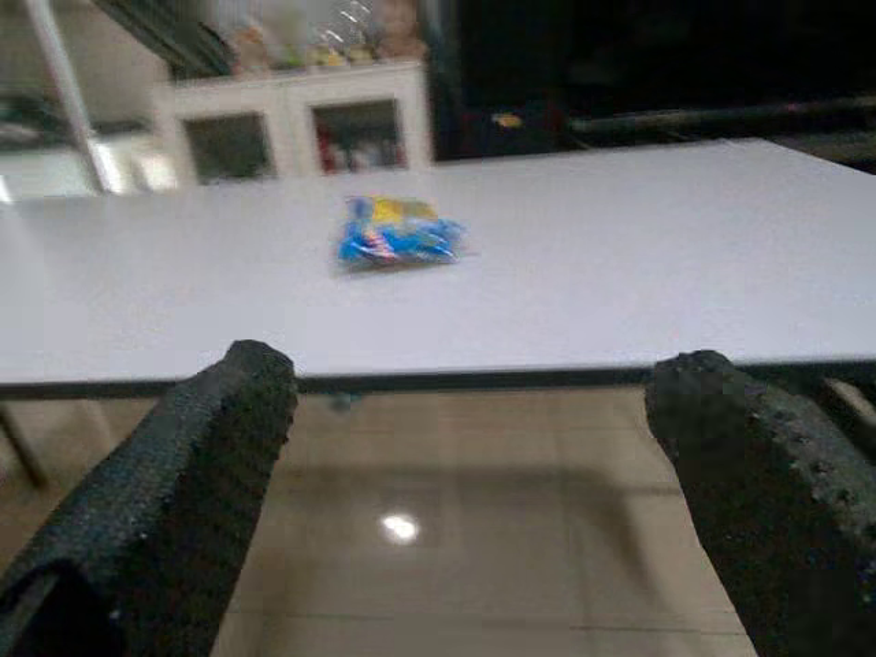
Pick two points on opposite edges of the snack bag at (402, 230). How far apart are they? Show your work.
Real size ~ 10.3 cm
Edge pixels: (345, 230), (460, 230)
Size in the image = 460 - 345 = 115 px
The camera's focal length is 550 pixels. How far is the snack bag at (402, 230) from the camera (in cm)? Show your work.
Depth = focal length * real size / size in the image = 550 * 10.3 / 115 = 49.3 cm
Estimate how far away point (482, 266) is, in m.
0.47
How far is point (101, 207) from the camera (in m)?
0.86
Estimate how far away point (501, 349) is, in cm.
34.3
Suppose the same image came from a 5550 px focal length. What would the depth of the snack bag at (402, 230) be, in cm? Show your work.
Depth = focal length * real size / size in the image = 5550 * 10.3 / 115 = 497.1 cm
